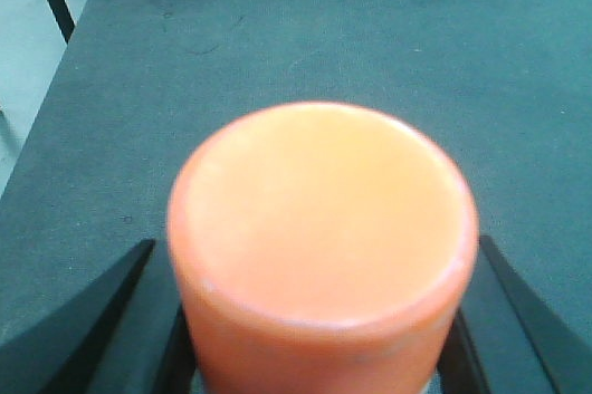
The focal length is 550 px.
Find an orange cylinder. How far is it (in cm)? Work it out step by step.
Position in the image: (322, 209)
Edge pixels: (170, 255), (476, 255)
Span in the image = 476 - 170 = 306 px
Real span ~ 4.4 cm
Depth = focal length * real span / span in the image = 550 * 4.4 / 306 = 7.9 cm
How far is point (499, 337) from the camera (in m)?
0.082
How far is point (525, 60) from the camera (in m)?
0.631
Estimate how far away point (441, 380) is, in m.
0.098
